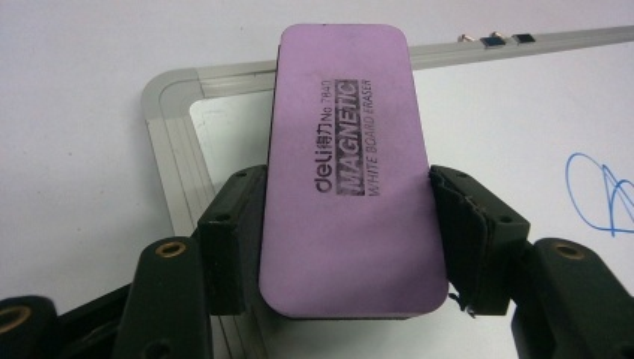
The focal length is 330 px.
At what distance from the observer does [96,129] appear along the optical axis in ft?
0.440

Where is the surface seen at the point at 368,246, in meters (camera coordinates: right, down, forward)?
(0.013, 0.017, 0.083)

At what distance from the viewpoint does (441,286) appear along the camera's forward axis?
0.080 m

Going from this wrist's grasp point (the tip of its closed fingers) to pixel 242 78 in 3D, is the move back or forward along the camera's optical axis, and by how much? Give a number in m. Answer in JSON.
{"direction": "forward", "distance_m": 0.039}

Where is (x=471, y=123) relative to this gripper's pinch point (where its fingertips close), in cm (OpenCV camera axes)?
(7.6, -3.9, 6.5)

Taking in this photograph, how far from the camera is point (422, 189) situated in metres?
0.090

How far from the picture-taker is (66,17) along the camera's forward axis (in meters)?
0.158

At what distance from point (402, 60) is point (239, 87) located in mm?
75

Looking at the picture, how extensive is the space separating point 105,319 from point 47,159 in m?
0.095

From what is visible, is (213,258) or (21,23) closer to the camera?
(213,258)

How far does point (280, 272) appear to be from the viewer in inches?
3.12

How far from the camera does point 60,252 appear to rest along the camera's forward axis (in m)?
0.110

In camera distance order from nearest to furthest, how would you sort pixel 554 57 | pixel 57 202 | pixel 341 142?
pixel 341 142 < pixel 57 202 < pixel 554 57

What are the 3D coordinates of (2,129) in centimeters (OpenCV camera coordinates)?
(-12.2, -2.0, 12.5)

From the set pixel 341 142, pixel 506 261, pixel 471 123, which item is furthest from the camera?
pixel 471 123

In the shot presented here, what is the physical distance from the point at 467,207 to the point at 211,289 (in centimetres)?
6.1

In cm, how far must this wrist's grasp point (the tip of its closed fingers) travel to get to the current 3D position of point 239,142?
5.3

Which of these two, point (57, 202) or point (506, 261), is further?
point (57, 202)

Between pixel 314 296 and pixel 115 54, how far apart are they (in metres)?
0.151

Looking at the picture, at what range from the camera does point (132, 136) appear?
0.137m

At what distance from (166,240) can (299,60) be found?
0.237 ft

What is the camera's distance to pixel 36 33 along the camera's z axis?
149 millimetres

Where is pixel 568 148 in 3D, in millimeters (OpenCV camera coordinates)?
(148, -18, 189)

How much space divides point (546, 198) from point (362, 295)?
0.139 metres

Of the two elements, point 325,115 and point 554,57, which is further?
point 554,57

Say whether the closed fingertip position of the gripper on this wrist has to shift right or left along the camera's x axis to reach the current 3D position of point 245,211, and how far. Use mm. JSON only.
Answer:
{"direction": "left", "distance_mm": 26}

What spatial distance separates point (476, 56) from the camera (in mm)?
209
